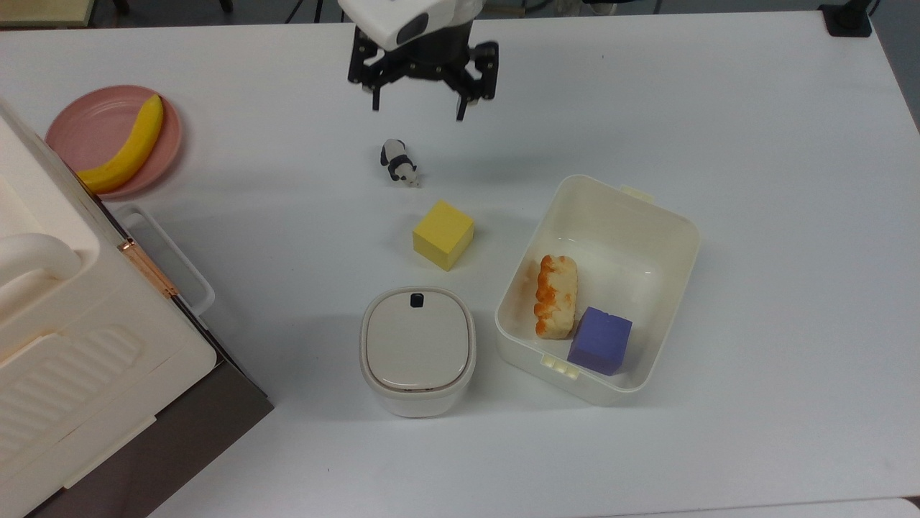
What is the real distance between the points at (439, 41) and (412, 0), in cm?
6.6
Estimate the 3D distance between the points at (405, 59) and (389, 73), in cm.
2.3
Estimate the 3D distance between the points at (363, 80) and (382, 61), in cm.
2.8
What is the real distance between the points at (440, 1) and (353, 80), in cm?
17.4
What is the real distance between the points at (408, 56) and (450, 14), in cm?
7.7
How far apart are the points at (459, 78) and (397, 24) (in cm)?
16.1
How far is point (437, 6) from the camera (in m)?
0.51
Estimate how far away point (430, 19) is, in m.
0.52
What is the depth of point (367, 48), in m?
0.61
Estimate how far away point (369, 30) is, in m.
0.51
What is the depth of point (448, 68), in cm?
63.5
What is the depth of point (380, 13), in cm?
50.4
